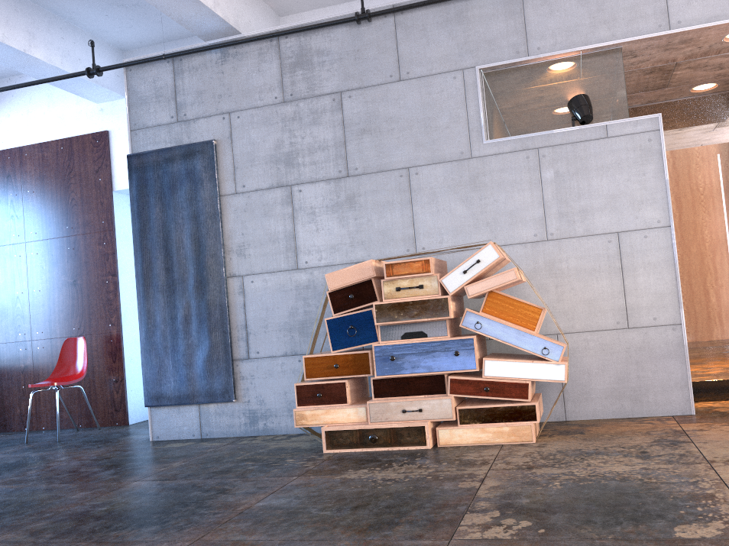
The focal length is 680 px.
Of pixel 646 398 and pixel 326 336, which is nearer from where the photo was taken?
pixel 646 398

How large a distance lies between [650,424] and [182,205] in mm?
4082

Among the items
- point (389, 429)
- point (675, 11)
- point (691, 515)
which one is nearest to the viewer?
point (691, 515)

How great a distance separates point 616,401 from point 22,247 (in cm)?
643

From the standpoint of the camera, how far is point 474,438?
14.1 feet

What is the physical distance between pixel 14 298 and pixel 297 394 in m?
4.53

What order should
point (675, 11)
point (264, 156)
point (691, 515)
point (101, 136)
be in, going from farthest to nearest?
point (101, 136) > point (264, 156) > point (675, 11) > point (691, 515)

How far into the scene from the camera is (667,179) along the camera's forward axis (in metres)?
4.71

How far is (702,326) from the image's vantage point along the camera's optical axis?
903 cm

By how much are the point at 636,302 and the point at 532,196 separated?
1.08m

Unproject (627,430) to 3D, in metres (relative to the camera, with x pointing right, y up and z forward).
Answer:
(1.70, -1.02, 4.28)

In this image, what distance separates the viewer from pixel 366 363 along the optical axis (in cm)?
464

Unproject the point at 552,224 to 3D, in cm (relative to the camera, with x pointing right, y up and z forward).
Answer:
(139, 36, 495)

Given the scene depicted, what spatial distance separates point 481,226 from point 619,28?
1.74 metres

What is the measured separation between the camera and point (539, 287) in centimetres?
496

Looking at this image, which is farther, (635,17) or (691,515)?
(635,17)

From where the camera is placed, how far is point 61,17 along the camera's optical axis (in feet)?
21.6

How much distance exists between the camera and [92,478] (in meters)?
4.51

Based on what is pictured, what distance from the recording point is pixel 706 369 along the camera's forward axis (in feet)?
19.0

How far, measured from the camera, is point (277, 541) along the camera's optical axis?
2764mm

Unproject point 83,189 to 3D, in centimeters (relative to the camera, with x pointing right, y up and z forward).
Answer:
(-302, 90, 749)

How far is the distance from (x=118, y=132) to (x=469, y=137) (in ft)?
13.5

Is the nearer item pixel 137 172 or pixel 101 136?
pixel 137 172
